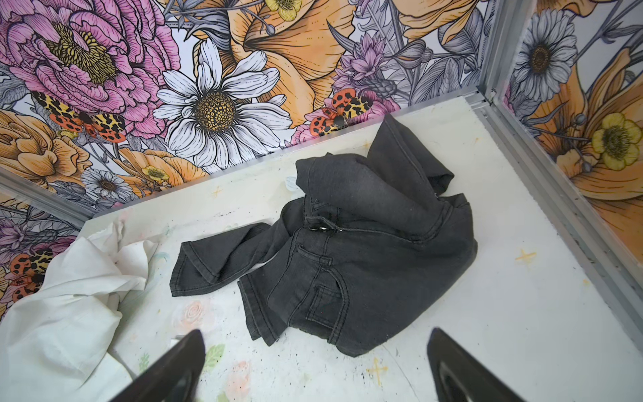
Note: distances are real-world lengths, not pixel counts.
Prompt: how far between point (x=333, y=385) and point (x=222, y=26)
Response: Measured in 3D, the distance from point (x=333, y=385) to point (x=222, y=26) is 54.0 cm.

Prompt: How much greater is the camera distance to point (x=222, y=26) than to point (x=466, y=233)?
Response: The depth of point (x=222, y=26) exceeds that of point (x=466, y=233) by 13.9 cm.

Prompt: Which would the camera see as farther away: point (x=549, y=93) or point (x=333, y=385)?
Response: In this photo, of point (x=549, y=93) and point (x=333, y=385), the more distant one is point (x=549, y=93).

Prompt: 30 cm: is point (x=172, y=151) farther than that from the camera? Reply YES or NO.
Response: YES

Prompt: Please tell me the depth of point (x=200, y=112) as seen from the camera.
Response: Relative to the camera, point (x=200, y=112) sits at a depth of 49.9 cm.

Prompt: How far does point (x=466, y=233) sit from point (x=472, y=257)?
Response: Measured point to point, point (x=472, y=257) and point (x=466, y=233) are 2.7 cm apart.

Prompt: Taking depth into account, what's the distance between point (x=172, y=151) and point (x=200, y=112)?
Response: Measured point to point, point (x=172, y=151) and point (x=200, y=112) are 15.4 cm apart.

